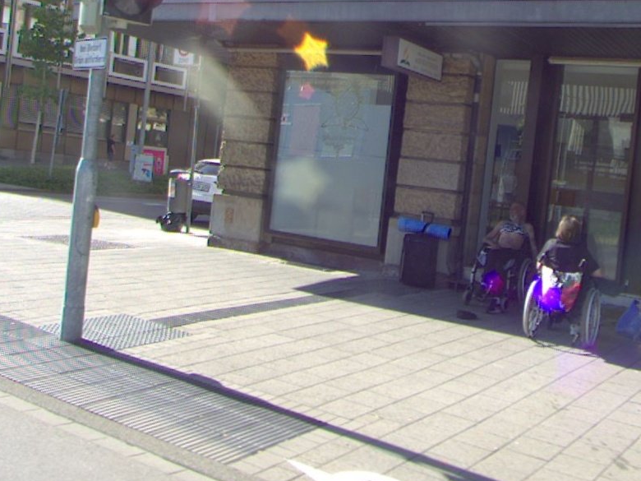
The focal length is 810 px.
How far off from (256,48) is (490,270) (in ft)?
17.8

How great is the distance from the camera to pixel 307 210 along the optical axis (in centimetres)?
1224

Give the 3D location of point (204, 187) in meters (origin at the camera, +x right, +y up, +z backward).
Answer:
(-2.45, 1.12, -17.60)

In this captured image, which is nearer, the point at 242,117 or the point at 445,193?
the point at 445,193

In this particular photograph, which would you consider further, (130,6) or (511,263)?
(511,263)

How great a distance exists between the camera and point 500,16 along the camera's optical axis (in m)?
8.51

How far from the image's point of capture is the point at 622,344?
26.7 ft

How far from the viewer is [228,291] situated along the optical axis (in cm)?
922

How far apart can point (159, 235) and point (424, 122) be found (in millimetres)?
5771

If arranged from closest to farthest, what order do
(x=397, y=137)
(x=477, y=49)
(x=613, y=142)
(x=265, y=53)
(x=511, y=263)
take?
1. (x=511, y=263)
2. (x=477, y=49)
3. (x=397, y=137)
4. (x=265, y=53)
5. (x=613, y=142)

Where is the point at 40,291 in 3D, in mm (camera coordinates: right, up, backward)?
(-2734, -475, -8330)

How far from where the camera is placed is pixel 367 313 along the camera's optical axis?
28.1ft

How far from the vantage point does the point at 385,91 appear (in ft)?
49.6

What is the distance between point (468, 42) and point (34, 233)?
24.9ft

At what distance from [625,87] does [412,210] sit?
509 centimetres

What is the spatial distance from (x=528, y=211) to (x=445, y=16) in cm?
271

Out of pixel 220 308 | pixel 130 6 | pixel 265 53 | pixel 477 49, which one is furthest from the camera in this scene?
pixel 265 53

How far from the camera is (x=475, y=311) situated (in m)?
9.34

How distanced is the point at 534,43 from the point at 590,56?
0.79 m

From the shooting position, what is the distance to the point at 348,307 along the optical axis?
8864 mm

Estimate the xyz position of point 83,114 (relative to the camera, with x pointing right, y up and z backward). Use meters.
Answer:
(-12.06, 6.24, -42.62)

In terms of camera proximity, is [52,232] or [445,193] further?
[52,232]

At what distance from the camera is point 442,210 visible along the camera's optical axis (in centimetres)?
1079
